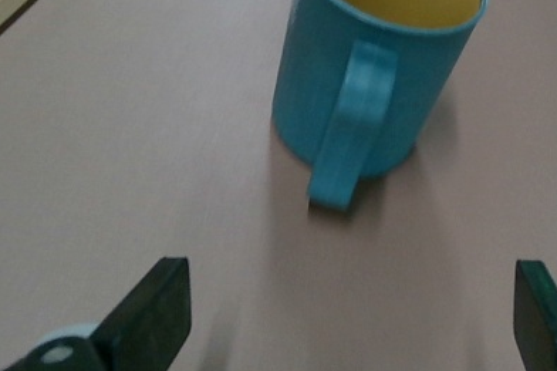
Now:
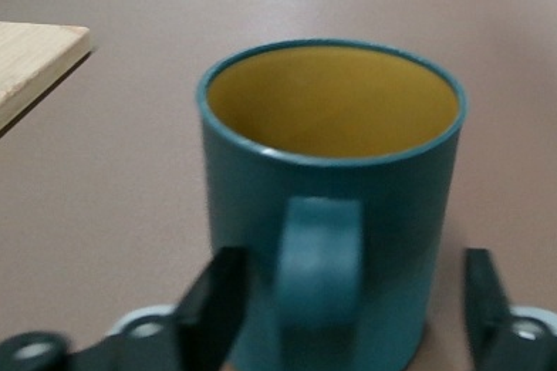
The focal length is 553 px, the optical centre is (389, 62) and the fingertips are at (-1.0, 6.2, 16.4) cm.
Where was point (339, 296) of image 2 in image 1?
[375, 111]
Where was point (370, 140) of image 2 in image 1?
[409, 12]
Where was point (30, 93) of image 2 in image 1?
out of view
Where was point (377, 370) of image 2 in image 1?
[376, 163]
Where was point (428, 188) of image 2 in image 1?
[442, 59]
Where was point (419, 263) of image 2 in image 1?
[422, 105]
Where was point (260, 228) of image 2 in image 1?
[329, 53]
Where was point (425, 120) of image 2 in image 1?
[453, 8]
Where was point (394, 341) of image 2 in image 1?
[393, 147]
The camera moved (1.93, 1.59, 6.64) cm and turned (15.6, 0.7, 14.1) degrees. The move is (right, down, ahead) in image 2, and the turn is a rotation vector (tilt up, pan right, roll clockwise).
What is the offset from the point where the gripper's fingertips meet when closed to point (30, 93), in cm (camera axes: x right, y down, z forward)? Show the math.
In image 1: out of view, so can't triangulate
Estimated depth ≈ 31.7 cm
Right of the camera ≈ -20.8 cm
Down from the camera ≈ 1.8 cm
Offset = (right, down, depth) - fingertips = (-20.8, 1.8, 31.7) - (-1.0, 6.2, 16.4) = (-19.8, -4.4, 15.3) cm
Would the fingertips close on that exact spot? no
